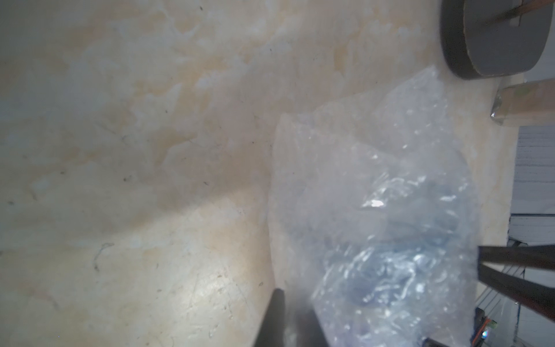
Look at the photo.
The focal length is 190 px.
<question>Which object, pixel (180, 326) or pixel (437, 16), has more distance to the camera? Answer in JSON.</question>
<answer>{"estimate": "pixel (437, 16)"}</answer>
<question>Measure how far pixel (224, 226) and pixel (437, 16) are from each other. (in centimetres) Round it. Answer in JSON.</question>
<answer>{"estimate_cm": 28}</answer>
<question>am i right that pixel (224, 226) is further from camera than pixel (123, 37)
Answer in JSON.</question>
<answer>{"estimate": true}</answer>
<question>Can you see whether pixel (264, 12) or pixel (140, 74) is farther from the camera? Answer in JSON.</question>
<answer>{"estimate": "pixel (264, 12)"}</answer>
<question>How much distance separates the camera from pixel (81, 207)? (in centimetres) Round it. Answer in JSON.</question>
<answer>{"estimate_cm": 10}</answer>
